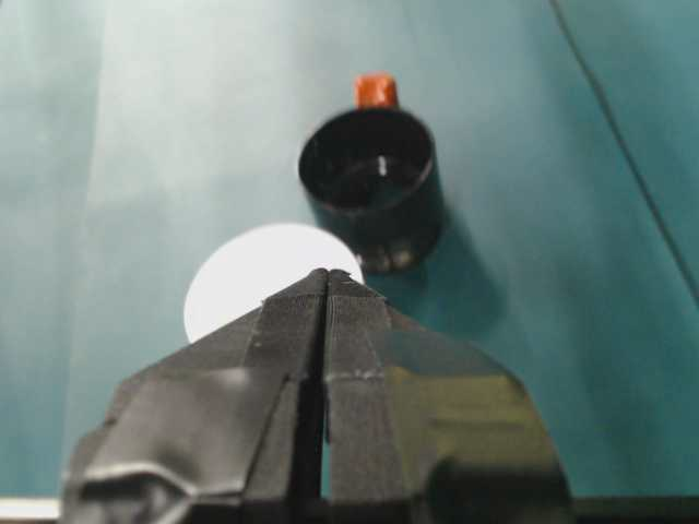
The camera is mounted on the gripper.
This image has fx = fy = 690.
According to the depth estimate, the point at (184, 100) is 495 mm from the camera.
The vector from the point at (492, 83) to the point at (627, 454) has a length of 253 mm.
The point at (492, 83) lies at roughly 443 mm from the camera.
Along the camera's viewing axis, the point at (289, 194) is 426 mm out.
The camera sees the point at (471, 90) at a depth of 443 mm.
